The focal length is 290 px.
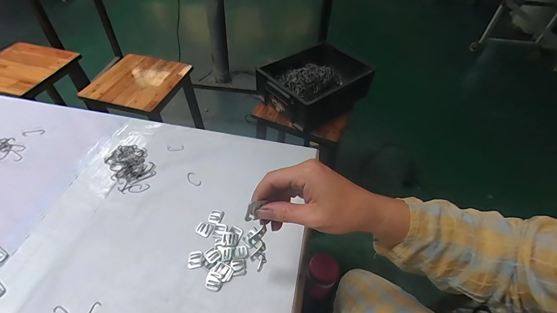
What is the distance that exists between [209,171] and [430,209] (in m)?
0.412

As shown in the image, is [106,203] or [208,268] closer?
[208,268]

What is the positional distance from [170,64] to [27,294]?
2.860 feet

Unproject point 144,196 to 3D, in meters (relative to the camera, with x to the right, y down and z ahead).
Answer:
(-0.249, 0.075, 0.531)

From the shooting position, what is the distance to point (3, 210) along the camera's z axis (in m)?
0.498

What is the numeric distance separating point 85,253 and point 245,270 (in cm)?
25.5

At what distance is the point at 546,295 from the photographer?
256mm

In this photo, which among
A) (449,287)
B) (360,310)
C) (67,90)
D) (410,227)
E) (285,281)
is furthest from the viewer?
(67,90)

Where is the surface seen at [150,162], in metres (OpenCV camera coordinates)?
(-0.260, 0.013, 0.584)

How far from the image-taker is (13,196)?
51.7cm

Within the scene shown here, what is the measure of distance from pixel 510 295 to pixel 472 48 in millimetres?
2643

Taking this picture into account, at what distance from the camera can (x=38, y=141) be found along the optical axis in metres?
0.610

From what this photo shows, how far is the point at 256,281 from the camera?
44.0 cm

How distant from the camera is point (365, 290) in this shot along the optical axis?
60.9 centimetres

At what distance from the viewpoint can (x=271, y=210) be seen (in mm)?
278

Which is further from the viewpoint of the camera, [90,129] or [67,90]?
[67,90]

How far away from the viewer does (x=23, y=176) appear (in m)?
0.547

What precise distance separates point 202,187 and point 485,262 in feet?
1.464

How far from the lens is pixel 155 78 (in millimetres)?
1036

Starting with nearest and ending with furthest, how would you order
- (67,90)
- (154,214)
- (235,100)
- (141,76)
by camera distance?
(154,214), (141,76), (67,90), (235,100)

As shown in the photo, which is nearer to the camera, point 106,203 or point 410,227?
point 410,227

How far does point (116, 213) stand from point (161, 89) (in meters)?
0.613

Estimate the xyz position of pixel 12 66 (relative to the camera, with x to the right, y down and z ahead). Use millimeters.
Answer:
(-986, -332, 1064)
